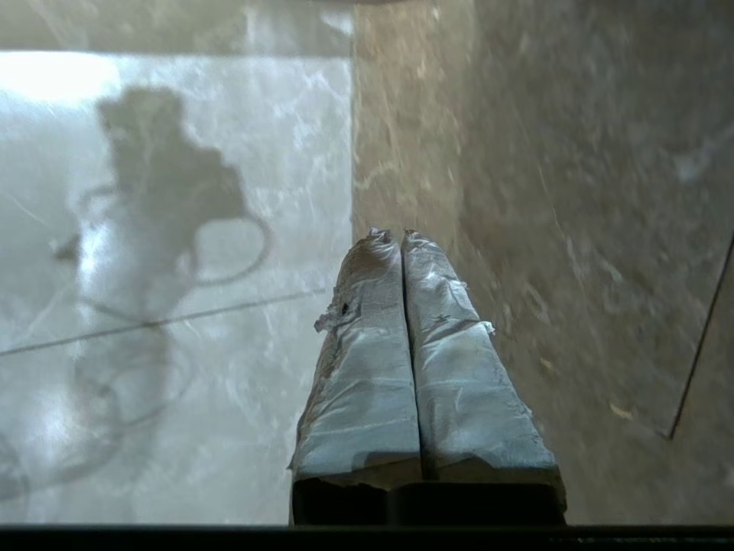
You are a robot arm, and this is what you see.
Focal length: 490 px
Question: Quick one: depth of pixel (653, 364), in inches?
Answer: That's 12.5 inches.

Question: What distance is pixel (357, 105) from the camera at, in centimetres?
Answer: The depth is 59.4 centimetres.

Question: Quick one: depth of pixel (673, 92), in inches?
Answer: Close to 10.8 inches.

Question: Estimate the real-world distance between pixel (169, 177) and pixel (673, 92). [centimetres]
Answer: Looks like 46.8 centimetres.

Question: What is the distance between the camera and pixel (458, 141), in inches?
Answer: The camera is 17.4 inches from pixel (458, 141).

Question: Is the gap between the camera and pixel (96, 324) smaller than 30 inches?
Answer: yes

